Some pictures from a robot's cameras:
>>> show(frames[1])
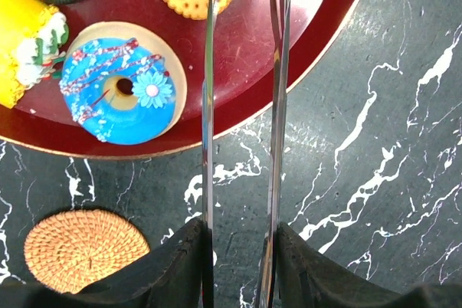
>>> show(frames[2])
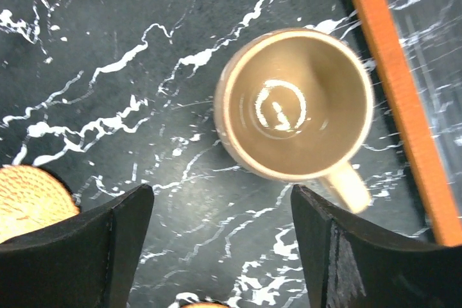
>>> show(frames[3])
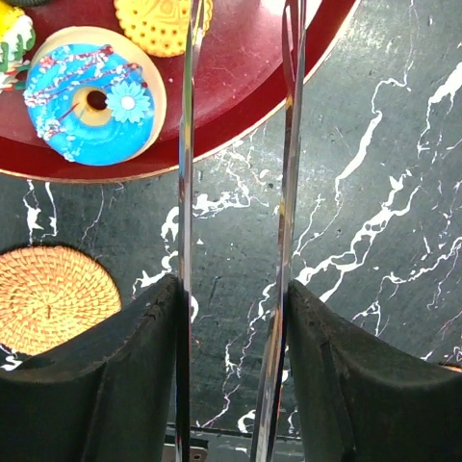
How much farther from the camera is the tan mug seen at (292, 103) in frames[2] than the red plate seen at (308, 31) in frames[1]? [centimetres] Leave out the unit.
3.5
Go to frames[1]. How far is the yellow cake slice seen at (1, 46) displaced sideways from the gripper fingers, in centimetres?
left: 11.0
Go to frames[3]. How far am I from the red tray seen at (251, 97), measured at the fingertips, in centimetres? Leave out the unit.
12.8
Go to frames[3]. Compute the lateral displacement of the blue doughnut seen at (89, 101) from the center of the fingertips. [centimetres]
left: 7.8
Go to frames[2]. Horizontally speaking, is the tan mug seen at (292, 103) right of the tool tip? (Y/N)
Y
